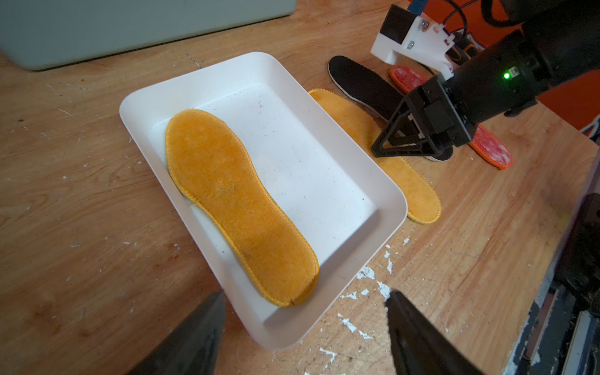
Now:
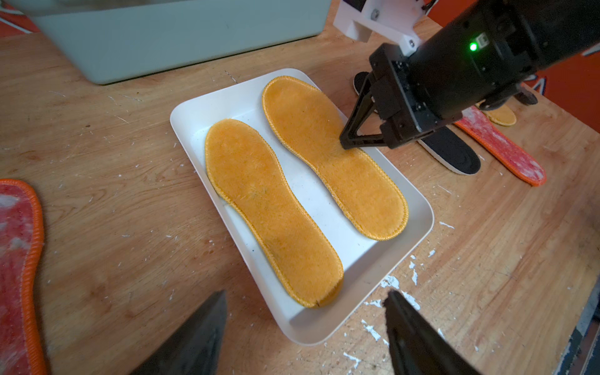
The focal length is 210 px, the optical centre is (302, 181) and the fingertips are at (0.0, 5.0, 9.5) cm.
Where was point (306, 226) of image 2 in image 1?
[279, 223]
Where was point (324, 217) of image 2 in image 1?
[298, 212]
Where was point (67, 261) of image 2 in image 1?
[3, 280]
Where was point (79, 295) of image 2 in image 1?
[20, 318]
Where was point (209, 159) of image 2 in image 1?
[170, 154]
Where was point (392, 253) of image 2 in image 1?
[367, 244]
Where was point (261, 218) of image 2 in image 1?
[230, 217]
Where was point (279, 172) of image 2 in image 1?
[249, 166]
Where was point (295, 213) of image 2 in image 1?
[267, 209]
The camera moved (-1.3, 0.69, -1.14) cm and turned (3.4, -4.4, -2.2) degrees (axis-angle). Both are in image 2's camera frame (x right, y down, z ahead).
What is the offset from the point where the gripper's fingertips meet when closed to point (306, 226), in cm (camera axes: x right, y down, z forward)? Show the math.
In image 1: (279, 223)
Lens distortion: small
Corrected for the turn = (279, 223) rotated by (-3.4, 4.4, 2.2) degrees = (293, 235)
Parallax in x = 293 − 306 = -13 px
Pixels from centre = 293 − 302 = -9 px
Depth = (focal length × move right − pixels from centre × move ahead) ÷ parallax = (210 × (-1.3) − (-9) × (-1.14)) ÷ (-13) = (-273 − 10.26) ÷ (-13) = -283.26 ÷ (-13) = 21.8 cm
Right of the camera ≈ 0.4 cm
Down from the camera ≈ 4.4 cm
From the fingertips = (right, down, depth) − fingertips = (0.4, 4.4, 21.8) − (0.0, 5.0, 9.5) = (0.4, -0.6, 12.3) cm
Between the fingers? no
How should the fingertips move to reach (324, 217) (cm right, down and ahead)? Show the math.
In image 1: (298, 212)
Lens distortion: small
Corrected for the turn = (298, 212) rotated by (-3.4, 4.4, 2.2) degrees = (313, 225)
Parallax in x = 313 − 324 = -11 px
Pixels from centre = 313 − 302 = 11 px
Depth = (focal length × move right − pixels from centre × move ahead) ÷ parallax = (210 × (-1.3) − 11 × (-1.14)) ÷ (-11) = (-273 − (-12.54)) ÷ (-11) = -260.46 ÷ (-11) = 23.7 cm
Right of the camera ≈ 2.4 cm
Down from the camera ≈ 3.8 cm
From the fingertips = (right, down, depth) − fingertips = (2.4, 3.8, 23.7) − (0.0, 5.0, 9.5) = (2.4, -1.2, 14.2) cm
Between the fingers? no
